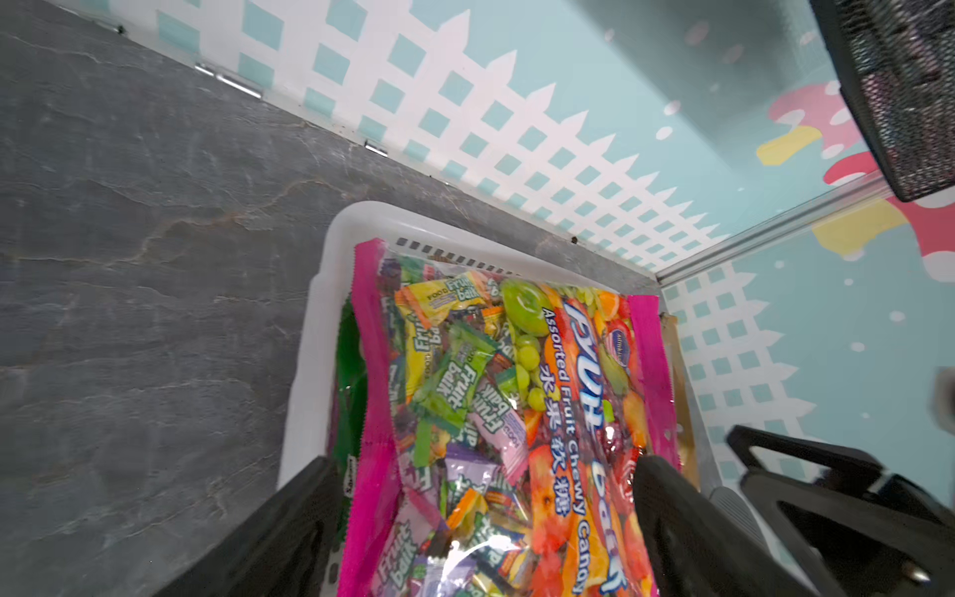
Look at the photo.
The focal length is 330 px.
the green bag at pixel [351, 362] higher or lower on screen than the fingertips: Higher
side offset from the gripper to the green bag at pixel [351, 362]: Left by 3 inches
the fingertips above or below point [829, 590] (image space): Above
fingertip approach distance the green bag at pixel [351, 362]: 4 inches
